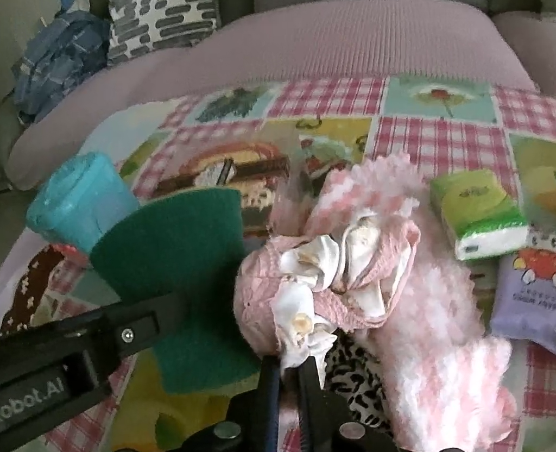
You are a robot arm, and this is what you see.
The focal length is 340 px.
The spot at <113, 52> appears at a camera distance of 0.877 meters.
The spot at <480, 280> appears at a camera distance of 0.170 meters.
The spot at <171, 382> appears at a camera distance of 0.148 meters.
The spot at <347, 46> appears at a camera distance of 0.446 meters.
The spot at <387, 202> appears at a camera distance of 0.206 meters.
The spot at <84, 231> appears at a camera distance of 0.232 meters.
